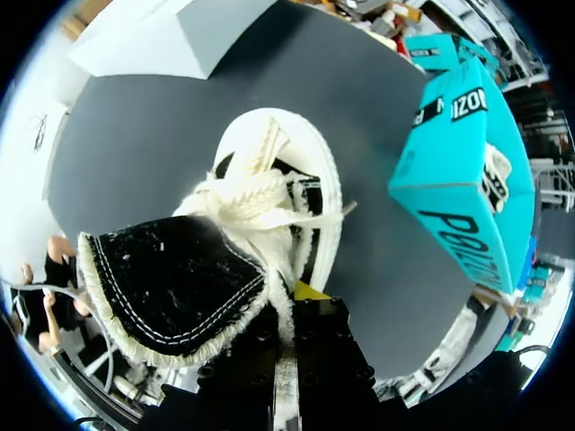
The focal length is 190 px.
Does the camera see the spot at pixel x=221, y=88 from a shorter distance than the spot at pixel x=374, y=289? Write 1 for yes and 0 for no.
1

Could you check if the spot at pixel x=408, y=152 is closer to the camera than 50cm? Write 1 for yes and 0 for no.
1

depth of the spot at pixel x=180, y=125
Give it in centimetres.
Around 22.1cm.

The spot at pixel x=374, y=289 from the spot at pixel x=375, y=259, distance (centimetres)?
Around 5.2cm.

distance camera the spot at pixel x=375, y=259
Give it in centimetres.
Around 26.1cm.

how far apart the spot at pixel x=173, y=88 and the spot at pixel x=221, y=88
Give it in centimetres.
Around 8.6cm.

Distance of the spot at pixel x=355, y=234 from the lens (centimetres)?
Around 25.5cm.

